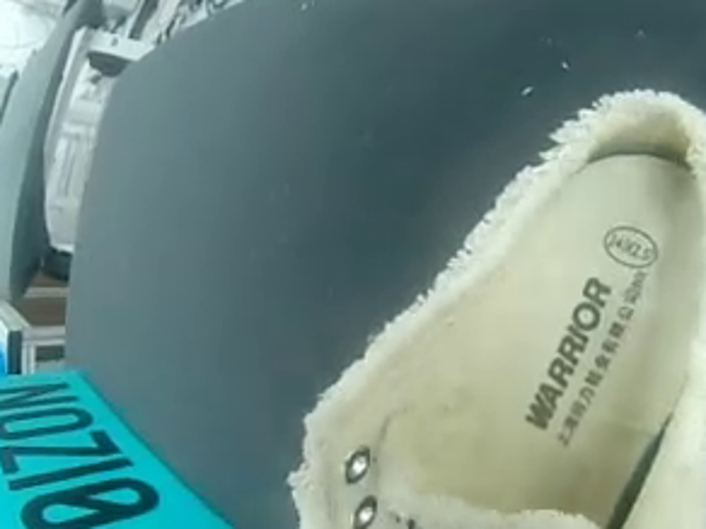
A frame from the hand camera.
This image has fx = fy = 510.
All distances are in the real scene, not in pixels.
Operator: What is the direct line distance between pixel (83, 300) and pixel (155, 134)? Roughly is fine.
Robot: 203 mm
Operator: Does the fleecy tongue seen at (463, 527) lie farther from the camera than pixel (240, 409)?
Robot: No
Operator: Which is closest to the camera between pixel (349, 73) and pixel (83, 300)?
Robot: Pixel (349, 73)
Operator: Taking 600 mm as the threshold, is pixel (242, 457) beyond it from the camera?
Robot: No
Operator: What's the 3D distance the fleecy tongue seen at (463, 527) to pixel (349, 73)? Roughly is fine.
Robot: 232 mm
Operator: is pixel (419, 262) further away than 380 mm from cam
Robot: No
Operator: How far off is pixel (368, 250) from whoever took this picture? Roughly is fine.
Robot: 237 mm
